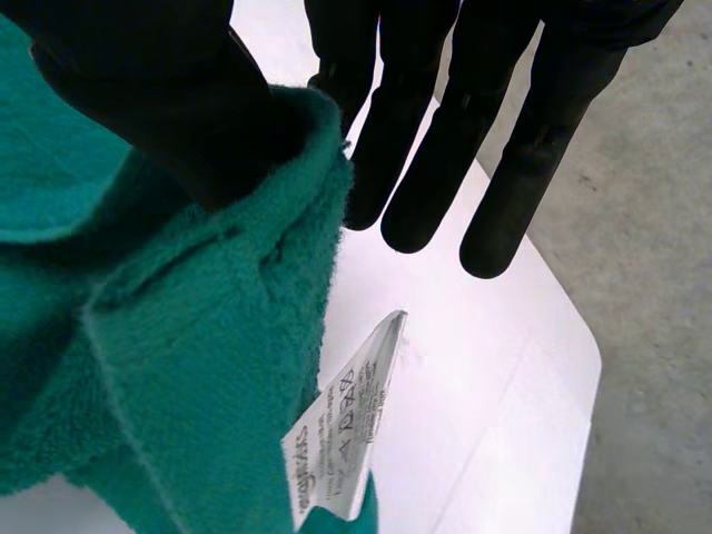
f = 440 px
Say which is more distant from the camera: pixel (251, 51) or pixel (640, 219).
Answer: Pixel (640, 219)
Say which is more distant from the camera: pixel (269, 36) or pixel (673, 42).
Answer: Pixel (673, 42)
Tell me how far into the scene pixel (517, 456) sits, measured from the camera. (Unit: centimeters) Don't use digits.
Answer: Thirty-nine centimetres
Guess how far pixel (292, 60) is from the lens. (Unit: centimeters) Don't use digits.
Answer: Forty-four centimetres
What's the straight distance from pixel (640, 219) over to pixel (517, 456), in centimeters? Don't use digits.
Answer: Thirty-seven centimetres
How far does pixel (437, 287) lie from the point of view of this shot, in centimeters? Don't use digits.
Answer: Forty-two centimetres
